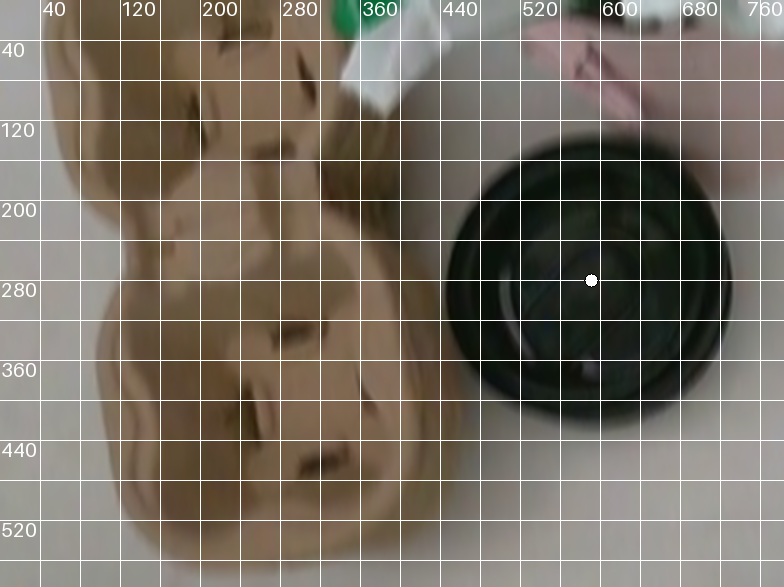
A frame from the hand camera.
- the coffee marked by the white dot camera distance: 334 millimetres
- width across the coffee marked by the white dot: 91 millimetres
